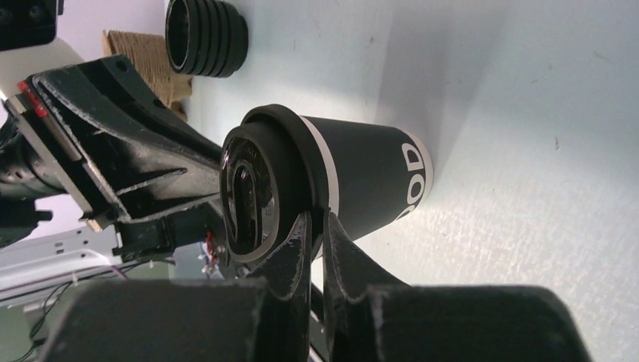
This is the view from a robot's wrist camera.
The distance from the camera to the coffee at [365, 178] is 0.169 metres.
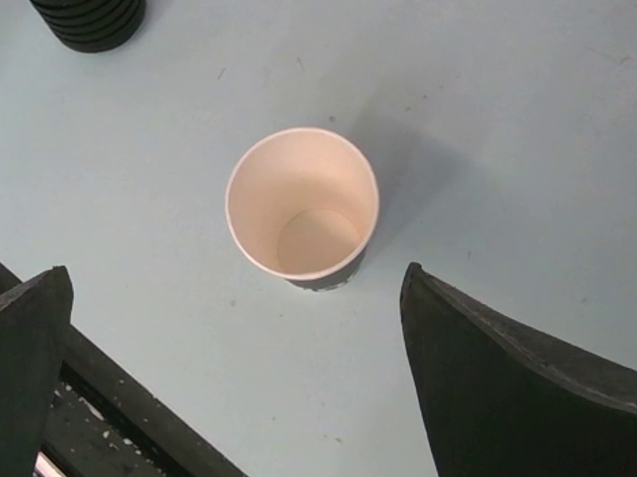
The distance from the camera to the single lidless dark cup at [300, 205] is 0.422 metres.
